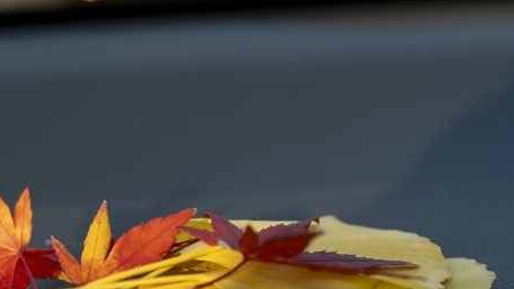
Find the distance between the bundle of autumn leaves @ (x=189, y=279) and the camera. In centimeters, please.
31.0 cm from the camera.

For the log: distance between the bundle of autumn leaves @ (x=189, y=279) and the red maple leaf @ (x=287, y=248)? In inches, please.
approx 1.1 in

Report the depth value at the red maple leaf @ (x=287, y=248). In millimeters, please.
294 mm from the camera.

